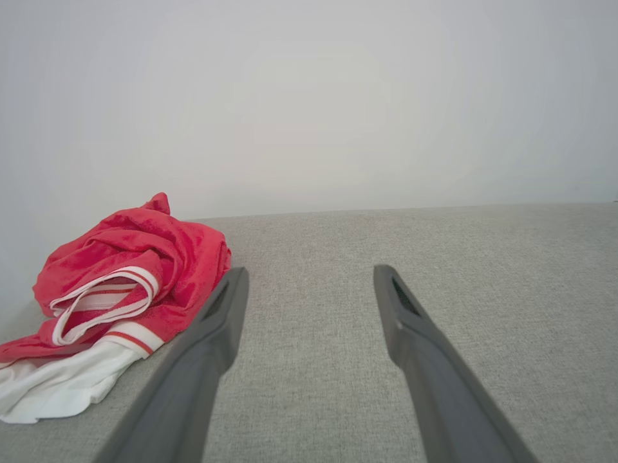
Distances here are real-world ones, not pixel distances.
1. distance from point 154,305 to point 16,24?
Approx. 54.9 cm.
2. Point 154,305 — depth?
Approx. 26.1 cm.
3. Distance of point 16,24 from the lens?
Approx. 46.8 cm.
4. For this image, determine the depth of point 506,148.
Approx. 60.2 cm.
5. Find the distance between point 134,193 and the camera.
Approx. 63.2 cm.
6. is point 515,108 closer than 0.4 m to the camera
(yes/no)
No.
